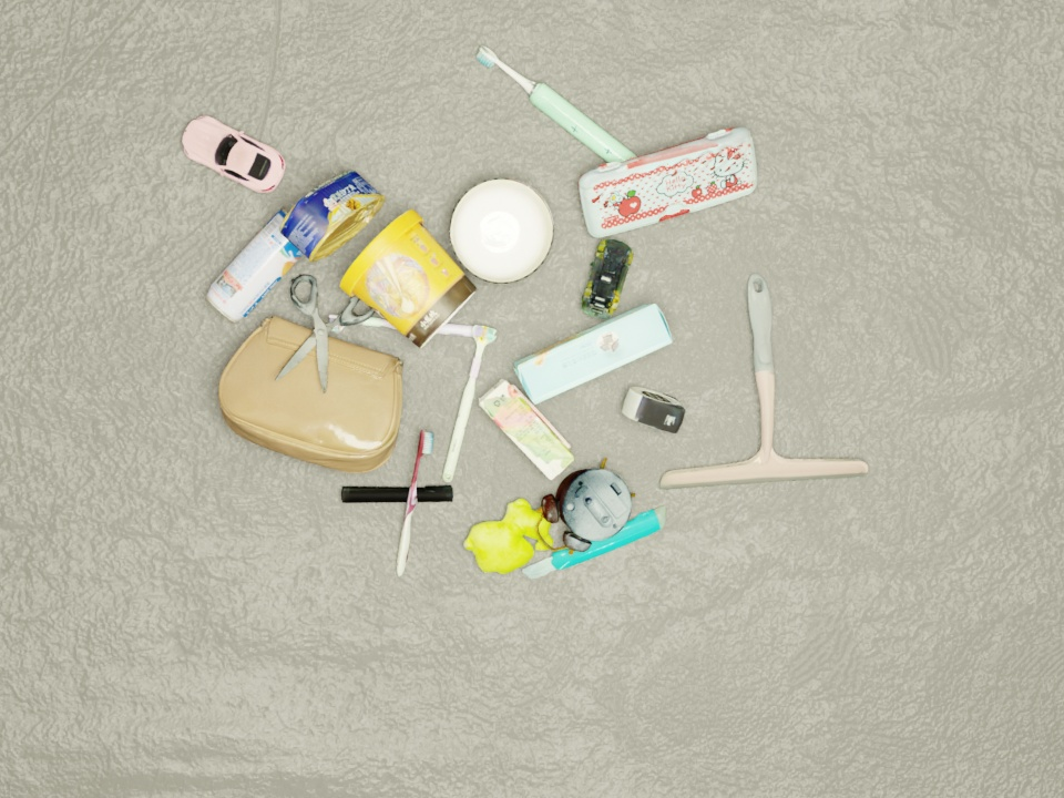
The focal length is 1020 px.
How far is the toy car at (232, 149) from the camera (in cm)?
115.4
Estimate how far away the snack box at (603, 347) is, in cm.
115.7
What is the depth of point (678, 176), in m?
1.117
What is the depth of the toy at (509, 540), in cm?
119.8
